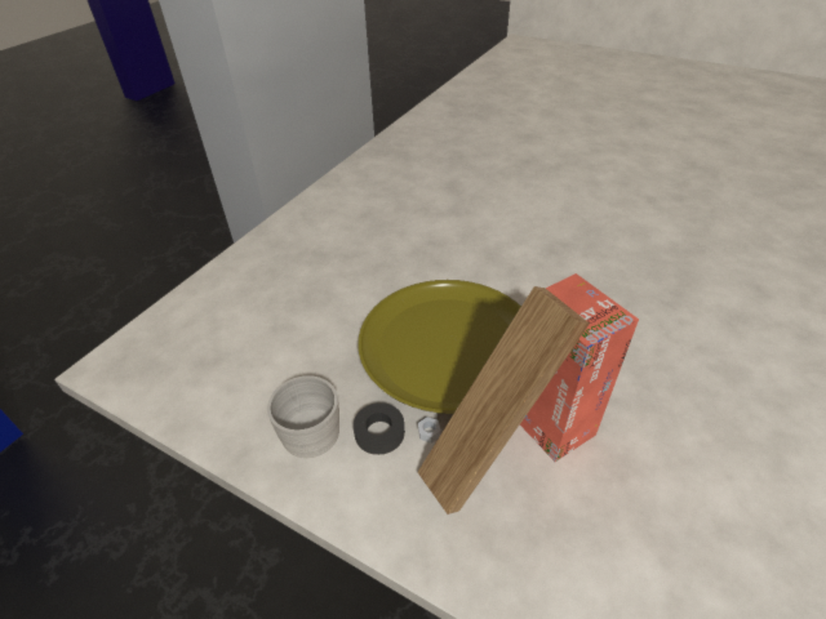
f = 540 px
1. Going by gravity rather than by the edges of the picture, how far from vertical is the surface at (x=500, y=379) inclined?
Roughly 33°.
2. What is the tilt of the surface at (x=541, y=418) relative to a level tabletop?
Roughly 90°.
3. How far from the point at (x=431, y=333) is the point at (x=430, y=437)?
Roughly 0.181 m.
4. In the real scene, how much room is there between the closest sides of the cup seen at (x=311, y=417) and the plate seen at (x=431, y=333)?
Roughly 0.059 m.
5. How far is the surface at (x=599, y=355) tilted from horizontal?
Roughly 90°.
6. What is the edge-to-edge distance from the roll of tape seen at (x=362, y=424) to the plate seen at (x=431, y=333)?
Roughly 0.009 m.
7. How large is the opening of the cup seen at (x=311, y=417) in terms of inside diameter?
Roughly 0.074 m.
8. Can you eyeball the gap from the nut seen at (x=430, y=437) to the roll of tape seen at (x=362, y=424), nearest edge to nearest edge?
Roughly 0.016 m.
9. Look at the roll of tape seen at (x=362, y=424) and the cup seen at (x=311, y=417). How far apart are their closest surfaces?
Roughly 0.016 m.
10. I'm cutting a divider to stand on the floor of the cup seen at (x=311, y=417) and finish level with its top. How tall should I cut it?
Roughly 0.056 m.
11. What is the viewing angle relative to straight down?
Roughly 47°.
